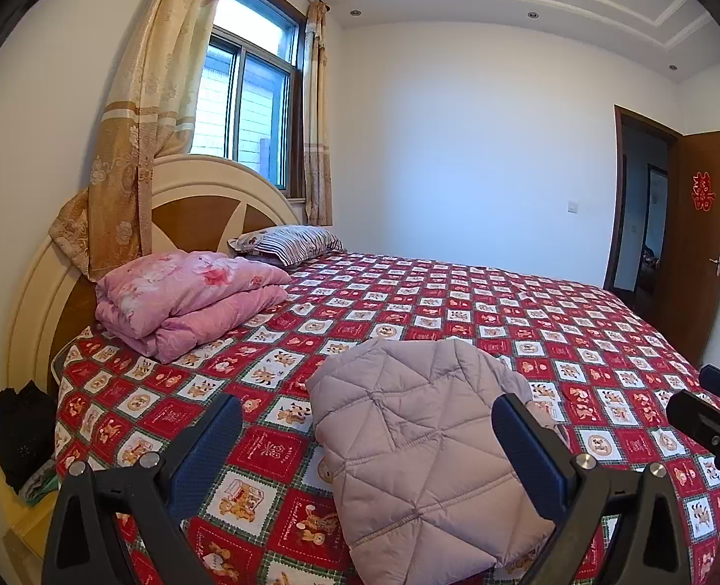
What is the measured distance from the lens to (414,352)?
14.64 inches

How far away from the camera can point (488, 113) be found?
1790mm

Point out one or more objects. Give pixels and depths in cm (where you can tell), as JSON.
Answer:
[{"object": "pale lilac quilted jacket", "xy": [422, 461], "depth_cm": 23.4}, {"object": "folded pink quilt", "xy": [186, 299], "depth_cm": 60.4}, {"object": "curtained window", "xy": [245, 103]}, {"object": "open brown door", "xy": [696, 245]}, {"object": "bed", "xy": [534, 314], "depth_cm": 84.7}]

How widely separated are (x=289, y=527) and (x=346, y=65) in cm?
263.6

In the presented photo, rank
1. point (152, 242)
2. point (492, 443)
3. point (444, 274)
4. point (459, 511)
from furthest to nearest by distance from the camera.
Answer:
point (444, 274)
point (152, 242)
point (492, 443)
point (459, 511)

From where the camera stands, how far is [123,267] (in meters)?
0.690

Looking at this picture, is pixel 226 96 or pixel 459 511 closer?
pixel 459 511

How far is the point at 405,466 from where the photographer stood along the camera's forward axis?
0.765ft

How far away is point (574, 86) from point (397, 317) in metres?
2.396

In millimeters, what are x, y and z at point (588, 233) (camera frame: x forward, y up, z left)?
(1832, 482, -1765)

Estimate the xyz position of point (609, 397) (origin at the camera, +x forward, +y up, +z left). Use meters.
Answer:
(0.422, -0.203, -0.496)

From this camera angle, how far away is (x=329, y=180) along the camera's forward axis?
1.955 meters

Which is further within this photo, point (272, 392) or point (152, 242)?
point (152, 242)

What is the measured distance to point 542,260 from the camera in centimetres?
200.1

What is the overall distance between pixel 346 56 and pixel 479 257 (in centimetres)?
192.3

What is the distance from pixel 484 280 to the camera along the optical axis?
123.9 centimetres

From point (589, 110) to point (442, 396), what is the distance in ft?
8.480

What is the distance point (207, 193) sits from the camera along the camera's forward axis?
3.584ft
